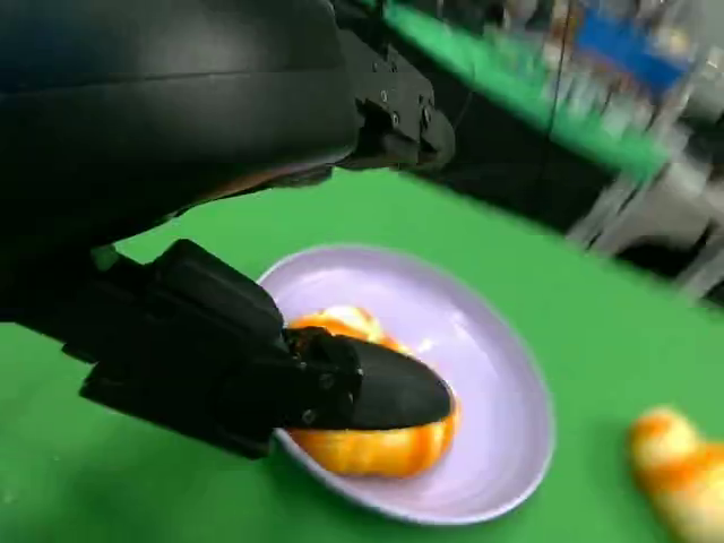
(1) The plate at [498, 375] is how far from the camera?
Solution: 324 mm.
(2) What is the distance between the camera and the surface at [410, 352]?
Solution: 307 mm.
(3) From the camera, how far is the roll at [379, 447]?
Solution: 211 mm.
(4) Which one is more distant from the lens: the surface at [401, 325] or the surface at [524, 119]?
Solution: The surface at [524, 119].
(5) Please report the distance between the lens and the surface at [75, 373].
Solution: 210 mm.
(6) How do the surface at [278, 514] and the surface at [253, 215] compare, which is closer to the camera?
Solution: The surface at [278, 514].
(7) Taking 270 mm as the threshold, is the surface at [542, 255] beyond it from the camera?
Solution: Yep.
(8) Report the point-to-point distance between the surface at [278, 514] and the roll at [379, 447].
Solution: 53 mm.
